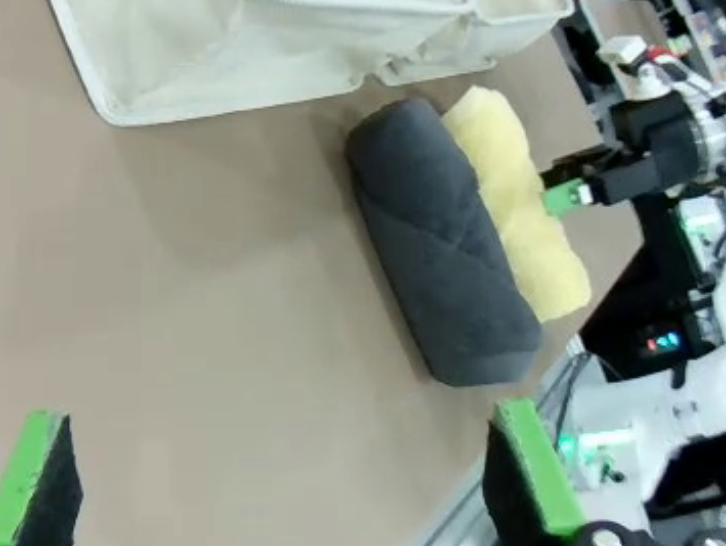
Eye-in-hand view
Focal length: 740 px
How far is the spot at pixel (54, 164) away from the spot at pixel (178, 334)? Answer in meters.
0.117 m
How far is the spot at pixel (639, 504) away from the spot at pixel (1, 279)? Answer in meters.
0.977 m
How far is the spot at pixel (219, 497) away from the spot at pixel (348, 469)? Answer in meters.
0.107 m
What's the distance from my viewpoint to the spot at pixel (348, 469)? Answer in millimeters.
473 mm
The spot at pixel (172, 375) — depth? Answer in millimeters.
392 mm
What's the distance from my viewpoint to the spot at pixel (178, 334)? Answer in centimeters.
40.4 cm
